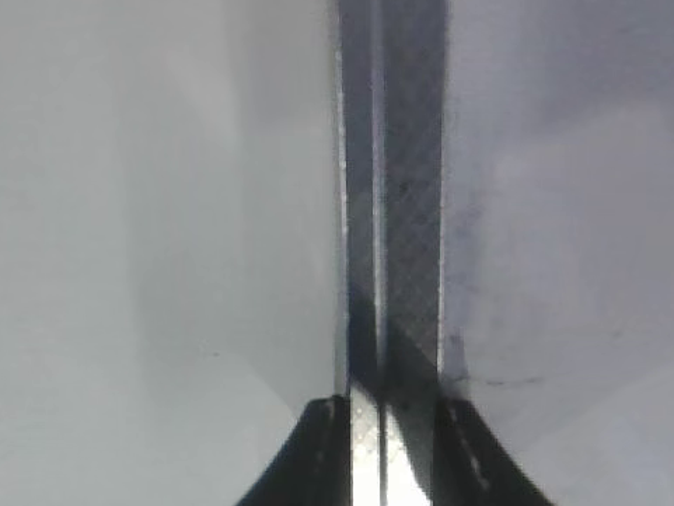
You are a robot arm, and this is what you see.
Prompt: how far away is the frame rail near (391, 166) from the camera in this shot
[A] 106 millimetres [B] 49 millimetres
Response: A

